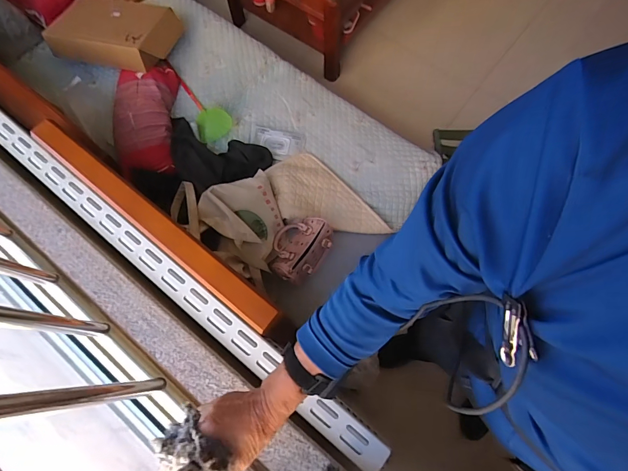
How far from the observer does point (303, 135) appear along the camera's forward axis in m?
1.258

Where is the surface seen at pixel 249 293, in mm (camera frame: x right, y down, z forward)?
(-126, 114, 704)

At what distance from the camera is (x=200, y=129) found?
125.3 cm

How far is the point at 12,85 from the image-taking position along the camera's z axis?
3.198 ft

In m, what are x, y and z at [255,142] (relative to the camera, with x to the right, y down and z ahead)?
(-0.200, -0.314, 1.226)

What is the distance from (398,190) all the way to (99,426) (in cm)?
99.3

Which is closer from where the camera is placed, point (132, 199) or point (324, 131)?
point (132, 199)

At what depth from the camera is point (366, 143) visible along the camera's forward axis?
1.245 m

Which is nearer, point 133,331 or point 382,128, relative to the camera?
point 133,331

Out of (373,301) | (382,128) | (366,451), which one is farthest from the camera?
(382,128)

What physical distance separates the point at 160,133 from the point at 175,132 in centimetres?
5.6

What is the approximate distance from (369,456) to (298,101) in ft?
3.632

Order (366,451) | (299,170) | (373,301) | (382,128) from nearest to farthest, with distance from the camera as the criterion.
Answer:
(373,301)
(366,451)
(299,170)
(382,128)

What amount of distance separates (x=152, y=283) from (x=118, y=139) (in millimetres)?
644

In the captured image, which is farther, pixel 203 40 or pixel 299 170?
pixel 203 40

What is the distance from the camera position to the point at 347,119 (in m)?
1.299

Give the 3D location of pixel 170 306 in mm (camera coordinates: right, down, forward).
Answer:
(-293, 145, 739)

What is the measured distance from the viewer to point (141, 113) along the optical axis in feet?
3.886

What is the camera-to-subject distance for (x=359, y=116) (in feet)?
4.343

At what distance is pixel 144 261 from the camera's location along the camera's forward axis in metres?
0.788

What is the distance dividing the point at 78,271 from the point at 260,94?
35.31 inches

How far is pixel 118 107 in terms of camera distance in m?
1.245

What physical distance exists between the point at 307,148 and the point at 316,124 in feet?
0.353
